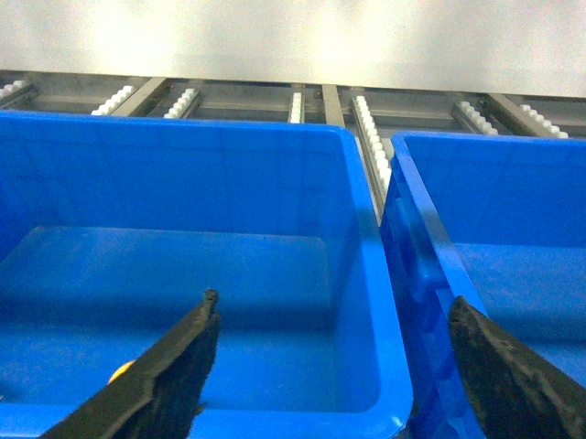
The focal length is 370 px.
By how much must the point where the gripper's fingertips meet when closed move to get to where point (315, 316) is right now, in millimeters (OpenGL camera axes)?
(8, -73, -307)

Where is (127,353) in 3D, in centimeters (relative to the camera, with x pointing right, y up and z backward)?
(-17.1, -12.3, -36.6)

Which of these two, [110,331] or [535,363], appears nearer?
[535,363]

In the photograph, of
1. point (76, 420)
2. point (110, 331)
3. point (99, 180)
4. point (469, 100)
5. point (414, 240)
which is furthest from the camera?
point (469, 100)

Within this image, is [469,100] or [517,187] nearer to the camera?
[517,187]

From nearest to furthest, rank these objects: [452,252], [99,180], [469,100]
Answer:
[452,252]
[99,180]
[469,100]

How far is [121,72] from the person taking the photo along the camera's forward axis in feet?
3.194

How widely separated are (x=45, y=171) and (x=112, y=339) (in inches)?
8.74

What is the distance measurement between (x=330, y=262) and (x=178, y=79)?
0.784m

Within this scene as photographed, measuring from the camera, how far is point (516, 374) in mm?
74

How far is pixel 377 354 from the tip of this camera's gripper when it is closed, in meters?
0.114

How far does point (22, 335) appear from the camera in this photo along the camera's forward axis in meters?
0.375

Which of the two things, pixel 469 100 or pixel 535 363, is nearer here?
pixel 535 363

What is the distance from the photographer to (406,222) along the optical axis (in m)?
0.328

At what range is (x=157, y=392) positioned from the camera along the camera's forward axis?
0.219ft

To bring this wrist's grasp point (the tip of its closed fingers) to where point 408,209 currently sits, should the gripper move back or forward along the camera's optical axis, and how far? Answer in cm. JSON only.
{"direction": "forward", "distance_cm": 23.4}

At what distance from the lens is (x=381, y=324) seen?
21.7 centimetres

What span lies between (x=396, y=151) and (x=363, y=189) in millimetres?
87

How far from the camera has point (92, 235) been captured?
0.484 metres

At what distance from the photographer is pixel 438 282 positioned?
0.861 feet

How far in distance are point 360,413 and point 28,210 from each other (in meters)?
0.497

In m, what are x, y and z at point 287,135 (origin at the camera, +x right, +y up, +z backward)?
(-0.014, 0.103, -0.404)

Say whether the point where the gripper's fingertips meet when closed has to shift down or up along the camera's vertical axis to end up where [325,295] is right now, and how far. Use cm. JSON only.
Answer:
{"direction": "down", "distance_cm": 5.4}

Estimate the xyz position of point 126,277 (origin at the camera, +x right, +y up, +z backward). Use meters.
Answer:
(-0.205, -0.056, -0.437)

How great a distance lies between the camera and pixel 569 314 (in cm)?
43.6

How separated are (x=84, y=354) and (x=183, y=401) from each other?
13.78 inches

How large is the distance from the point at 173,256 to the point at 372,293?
30.6 centimetres
